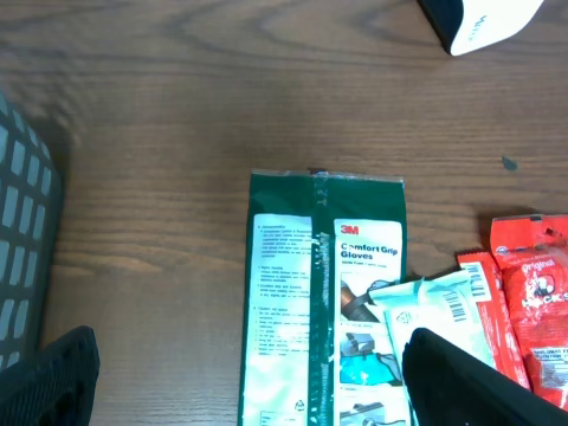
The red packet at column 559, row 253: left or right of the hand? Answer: Right
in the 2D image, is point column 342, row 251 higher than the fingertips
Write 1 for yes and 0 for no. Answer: 1
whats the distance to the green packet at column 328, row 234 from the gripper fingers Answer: Roughly 244 mm
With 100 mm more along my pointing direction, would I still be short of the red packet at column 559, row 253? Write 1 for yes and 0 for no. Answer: 1
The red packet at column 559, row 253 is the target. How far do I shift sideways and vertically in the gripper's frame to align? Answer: Right 248 mm, then down 90 mm
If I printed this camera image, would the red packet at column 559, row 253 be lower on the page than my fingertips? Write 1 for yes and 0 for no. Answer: 0
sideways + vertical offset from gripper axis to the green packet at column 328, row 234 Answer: Right 69 mm, then down 89 mm
